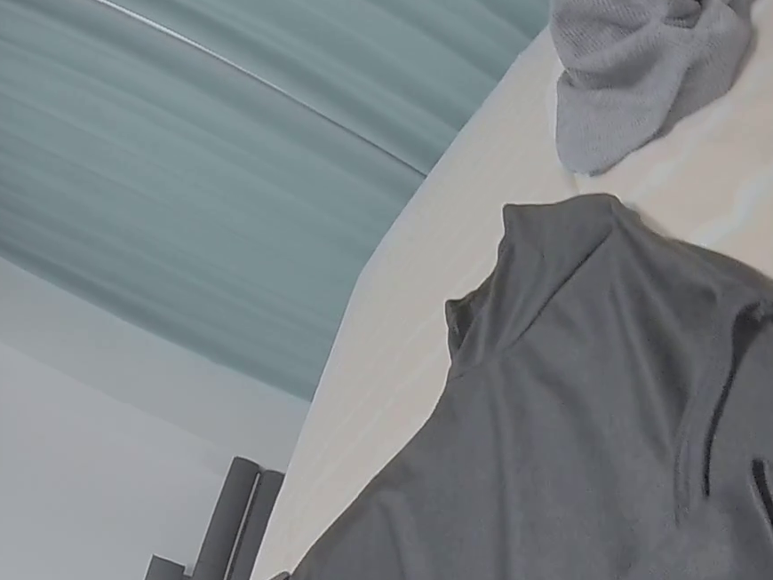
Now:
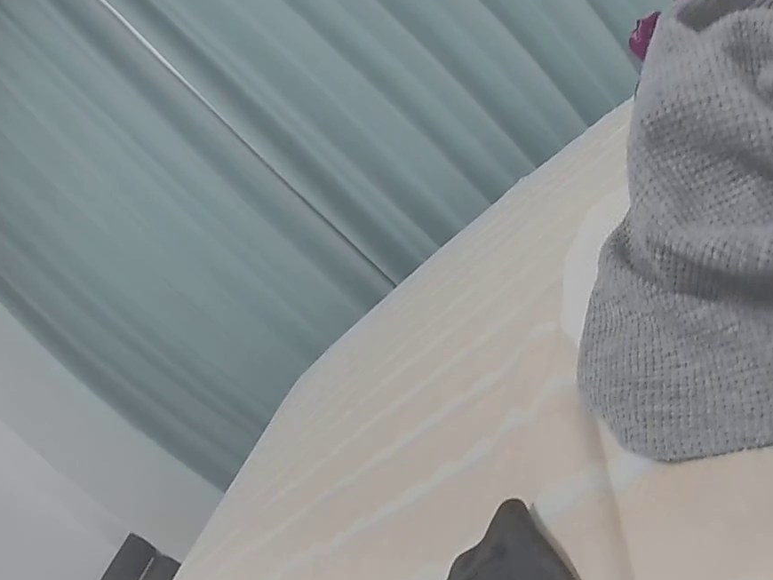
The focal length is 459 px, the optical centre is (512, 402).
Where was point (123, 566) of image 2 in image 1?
[233, 488]
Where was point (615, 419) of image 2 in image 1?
[575, 160]
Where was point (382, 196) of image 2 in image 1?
[397, 97]
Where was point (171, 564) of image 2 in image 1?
[276, 476]
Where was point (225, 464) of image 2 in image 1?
[304, 376]
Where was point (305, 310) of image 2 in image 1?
[349, 217]
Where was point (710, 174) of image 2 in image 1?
[588, 31]
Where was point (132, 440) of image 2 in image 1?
[217, 376]
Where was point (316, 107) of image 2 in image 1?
[317, 33]
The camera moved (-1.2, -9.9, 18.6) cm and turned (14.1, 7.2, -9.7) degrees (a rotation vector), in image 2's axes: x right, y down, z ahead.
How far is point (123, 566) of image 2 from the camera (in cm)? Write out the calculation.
Match in image 1: (233, 488)
Lens distortion: too large to triangulate
Depth by eye ≈ 164.2 cm
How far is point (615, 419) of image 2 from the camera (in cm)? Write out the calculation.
Match in image 1: (575, 160)
Lens distortion: too large to triangulate
Depth by eye ≈ 17.9 cm
